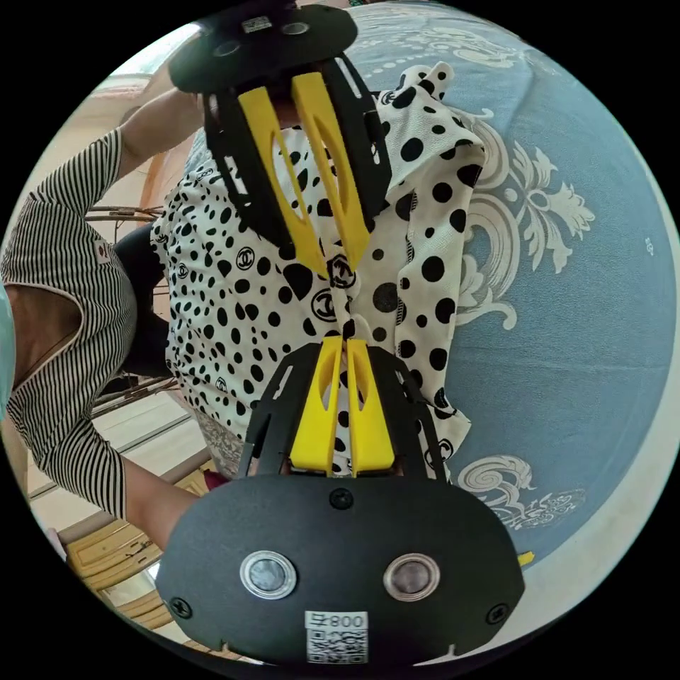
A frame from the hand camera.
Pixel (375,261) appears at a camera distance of 0.234 metres.
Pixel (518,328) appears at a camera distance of 0.186 metres.
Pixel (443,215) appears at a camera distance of 0.190 metres.
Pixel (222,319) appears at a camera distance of 0.402 metres.
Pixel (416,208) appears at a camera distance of 0.199 metres.
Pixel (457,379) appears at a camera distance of 0.234 metres.
